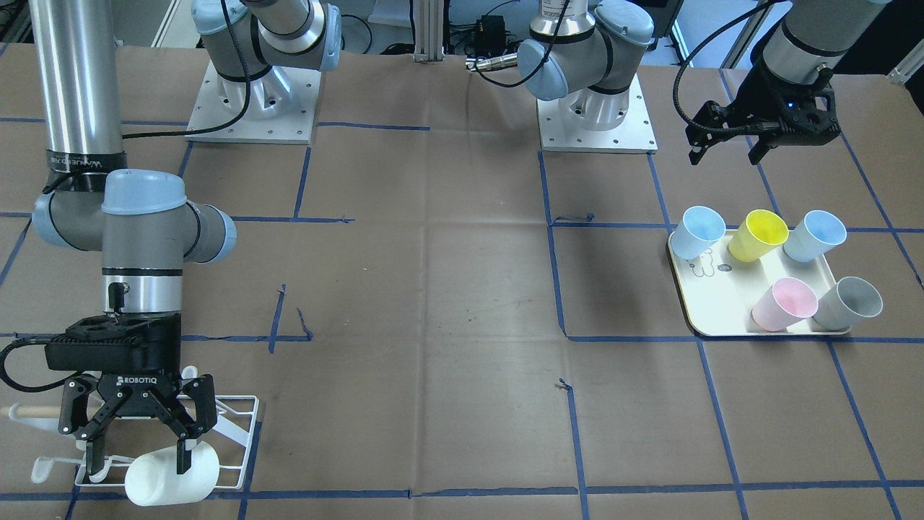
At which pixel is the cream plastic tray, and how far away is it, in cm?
(720, 292), 92.2 cm
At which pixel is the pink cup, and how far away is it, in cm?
(790, 300), 87.7 cm
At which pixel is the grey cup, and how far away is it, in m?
(852, 300), 0.882 m
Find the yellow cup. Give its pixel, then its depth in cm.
(761, 230), 94.5 cm
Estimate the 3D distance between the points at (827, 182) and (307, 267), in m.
1.086
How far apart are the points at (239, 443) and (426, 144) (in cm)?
66.5
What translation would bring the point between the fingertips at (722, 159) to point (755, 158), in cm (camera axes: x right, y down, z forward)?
4.4, 0.1, -0.8
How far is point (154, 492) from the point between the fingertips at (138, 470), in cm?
6.1
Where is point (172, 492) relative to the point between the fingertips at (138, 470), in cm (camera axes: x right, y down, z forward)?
0.5, 4.7, 5.3
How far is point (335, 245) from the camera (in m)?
0.939
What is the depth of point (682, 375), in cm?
83.9
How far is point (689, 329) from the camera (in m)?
0.883
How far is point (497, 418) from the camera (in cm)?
79.6
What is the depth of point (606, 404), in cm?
81.6
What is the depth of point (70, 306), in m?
0.854
